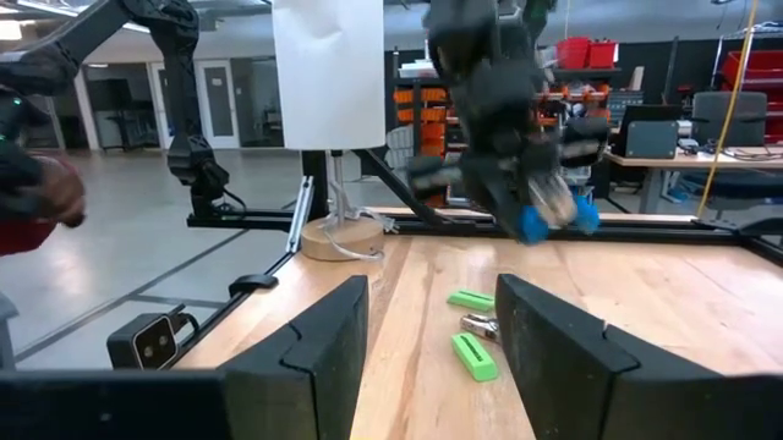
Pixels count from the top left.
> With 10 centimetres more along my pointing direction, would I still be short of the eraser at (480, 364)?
yes
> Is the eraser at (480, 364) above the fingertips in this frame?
no
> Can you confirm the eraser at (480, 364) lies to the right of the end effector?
yes
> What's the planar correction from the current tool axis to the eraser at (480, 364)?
right by 6.7 centimetres and down by 18.7 centimetres
